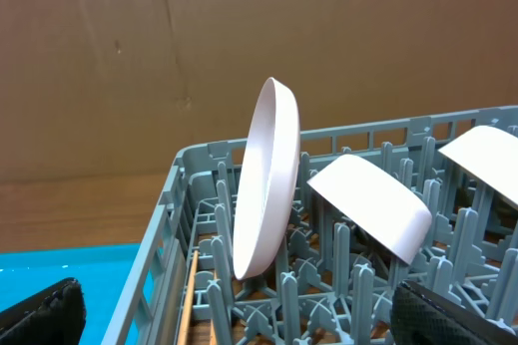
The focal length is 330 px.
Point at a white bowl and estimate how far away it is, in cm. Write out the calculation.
Position in the image: (371, 197)
Opposite edges: (330, 164), (424, 239)
Size in the image = √((424 - 330)² + (239 - 164)²) = 120 px
Physical size ≈ 9.9 cm
Distance from the camera = focal length · physical size / size in the image = 330 · 9.9 / 120 = 27.2 cm
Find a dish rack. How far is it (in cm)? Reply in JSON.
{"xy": [313, 314], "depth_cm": 26.9}
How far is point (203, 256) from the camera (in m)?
0.373
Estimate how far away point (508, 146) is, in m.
0.304
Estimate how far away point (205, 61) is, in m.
0.574
